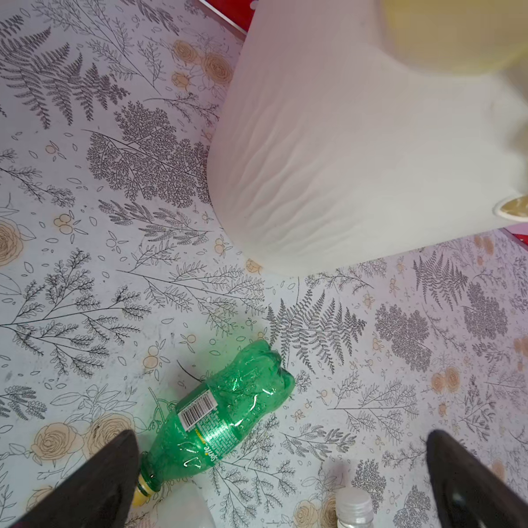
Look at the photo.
What's the fingertip-to-target distance if the target is the green bottle located at 210,420? I need it in inches. ~7 inches
